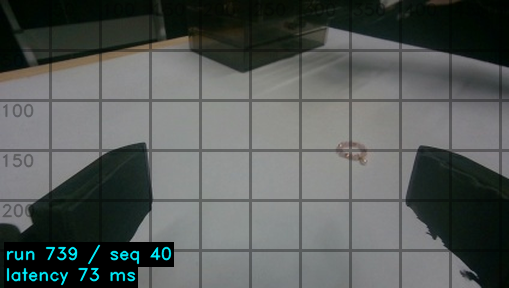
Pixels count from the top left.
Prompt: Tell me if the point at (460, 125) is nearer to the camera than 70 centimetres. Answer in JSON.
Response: {"answer": true}

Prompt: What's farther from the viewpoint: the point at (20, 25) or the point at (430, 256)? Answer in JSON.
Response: {"answer": "point at (20, 25)"}

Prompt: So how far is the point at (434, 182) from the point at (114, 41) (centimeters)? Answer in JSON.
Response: {"answer_cm": 188.1}

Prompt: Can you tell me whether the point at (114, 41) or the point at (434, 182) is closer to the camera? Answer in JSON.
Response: {"answer": "point at (434, 182)"}

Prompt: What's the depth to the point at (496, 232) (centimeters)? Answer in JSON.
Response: {"answer_cm": 6.1}

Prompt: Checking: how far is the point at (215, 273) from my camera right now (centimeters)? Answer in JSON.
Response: {"answer_cm": 14.8}

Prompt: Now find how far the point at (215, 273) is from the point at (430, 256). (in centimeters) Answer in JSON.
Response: {"answer_cm": 13.4}

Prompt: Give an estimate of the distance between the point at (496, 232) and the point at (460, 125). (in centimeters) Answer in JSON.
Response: {"answer_cm": 29.9}

